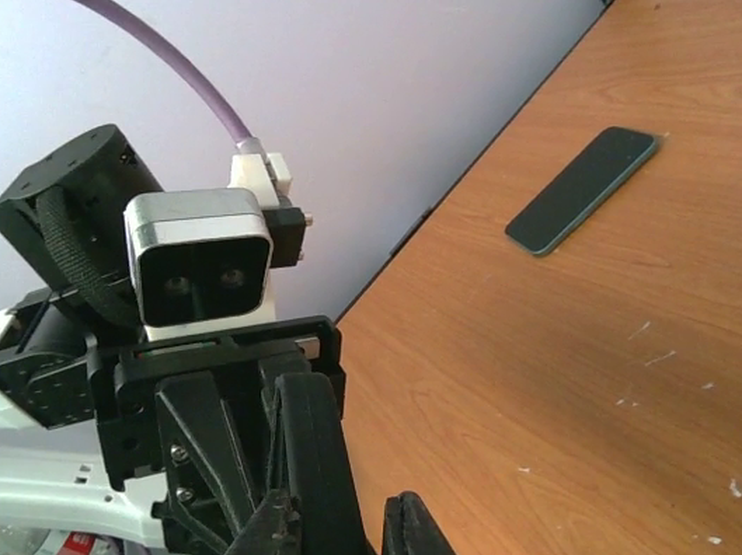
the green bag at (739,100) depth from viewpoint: no green bag in view
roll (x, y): not in the image
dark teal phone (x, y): (582,189)
